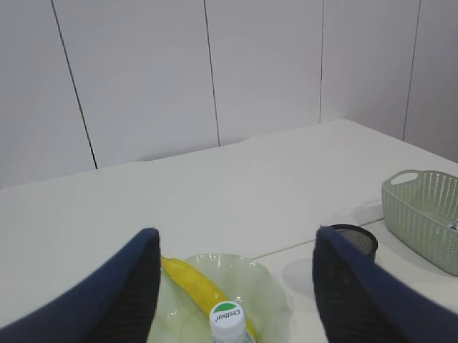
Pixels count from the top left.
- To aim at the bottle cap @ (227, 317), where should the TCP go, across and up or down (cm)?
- Left 0.5 cm and down 17.4 cm
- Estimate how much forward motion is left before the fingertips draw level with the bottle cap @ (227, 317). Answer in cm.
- 14.5 cm
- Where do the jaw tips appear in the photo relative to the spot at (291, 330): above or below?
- Above
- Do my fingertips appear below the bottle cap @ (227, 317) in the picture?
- No
